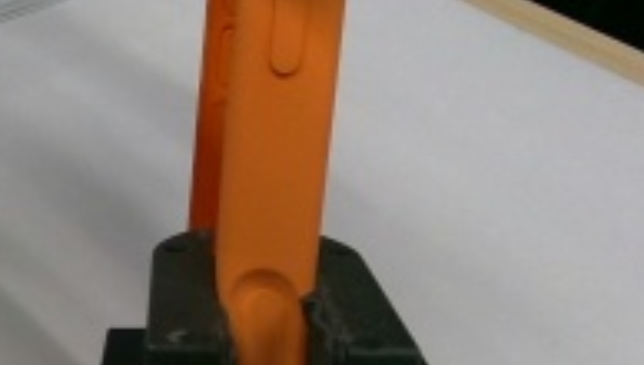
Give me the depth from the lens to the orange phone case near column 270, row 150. 0.081 meters
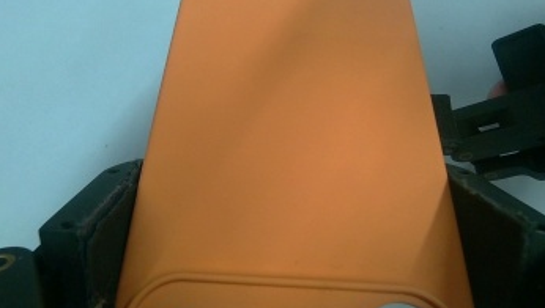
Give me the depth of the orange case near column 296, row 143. 0.089 meters
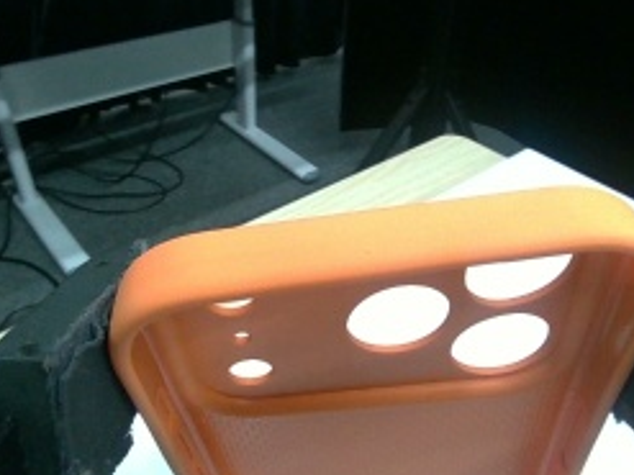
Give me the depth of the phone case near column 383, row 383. 0.092 meters
